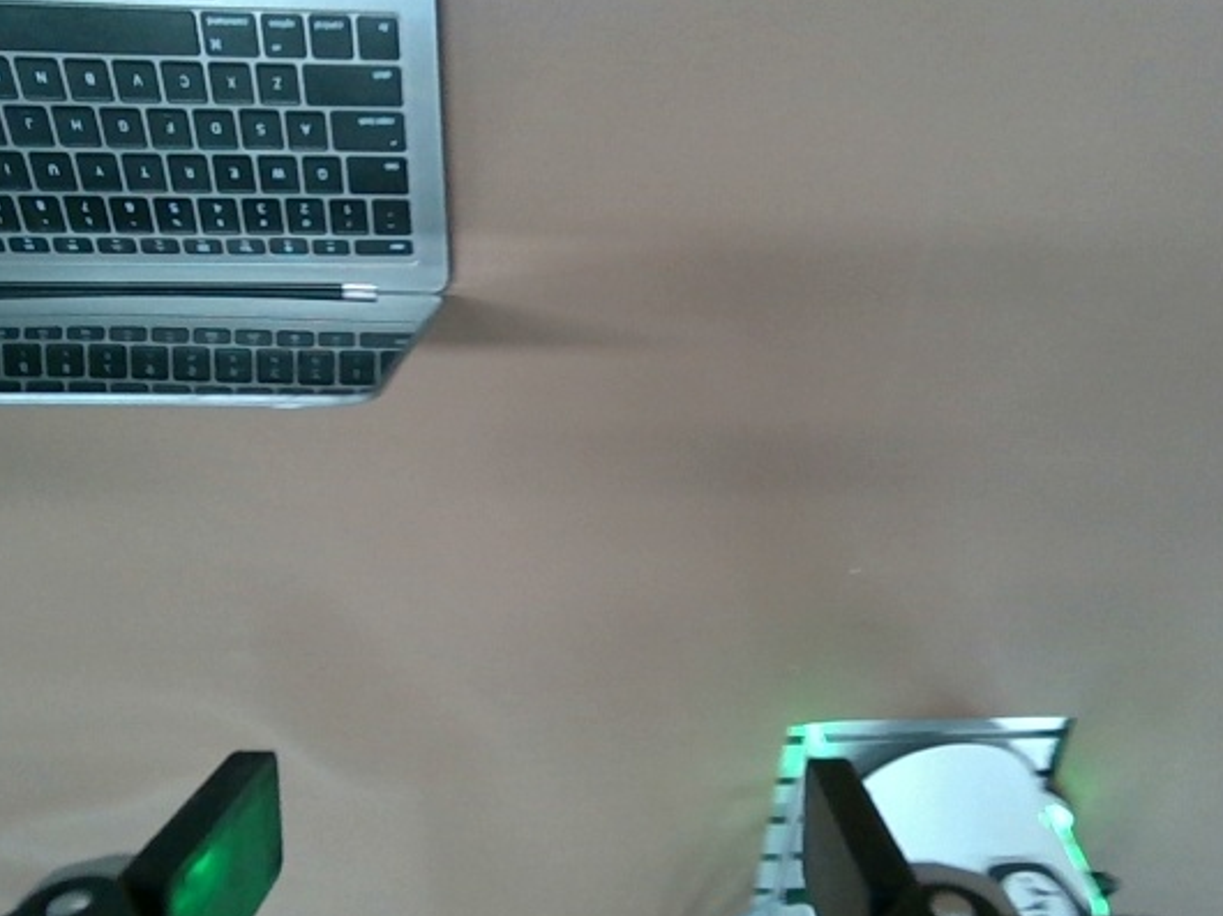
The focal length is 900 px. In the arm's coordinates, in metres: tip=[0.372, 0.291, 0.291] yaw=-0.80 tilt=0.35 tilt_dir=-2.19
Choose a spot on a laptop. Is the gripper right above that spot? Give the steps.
Laptop: at (153, 130)
Spot straight below the gripper: (535, 299)
Offset right in the image ≈ -0.158 m
Offset up in the image ≈ 0.083 m
Image right, in the arm's axes = (cos(yaw), sin(yaw)) = (cos(-0.80), sin(-0.80)) = (0.697, -0.717)
Image up, in the arm's axes = (-sin(yaw), cos(yaw)) = (0.717, 0.697)
Move = offset right × image right + offset up × image up = -0.158 × (0.697, -0.717) + 0.083 × (0.717, 0.697) = (-0.051, 0.171) m
New position = tip + move = (0.372, 0.291) + (-0.051, 0.171) = (0.321, 0.462) m
Length of the move = √((-0.051)² + 0.171²) = 0.178 m
Lined up (within 0.02 m)? 0.178 ≥ 0.02, so no
